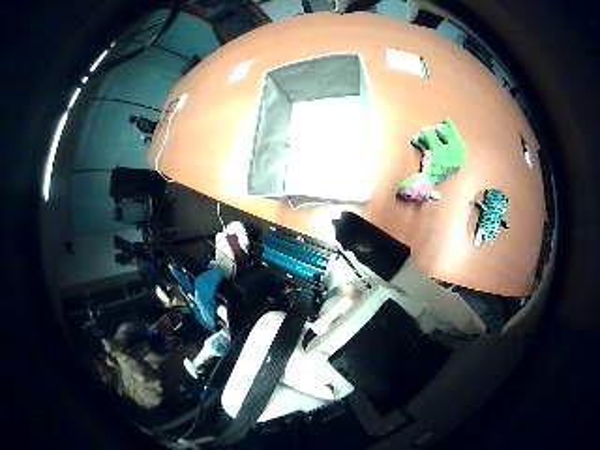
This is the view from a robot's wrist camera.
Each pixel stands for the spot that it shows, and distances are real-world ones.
From the spot at 392,162 to the spot at 390,190 it is seventy-five millimetres.
The camera is separated from the spot at 392,162 by three hundred two millimetres.
Along the camera's viewing axis, the spot at 351,300 is two hundred twenty-three millimetres out.
Seen from the camera, the spot at 235,203 lies at a depth of four hundred ninety-nine millimetres.
Judging by eye, the spot at 300,216 is four hundred eight millimetres from the camera.
Subtracting the depth of the spot at 390,190 from that of the spot at 314,263 gives one hundred thirty-three millimetres.
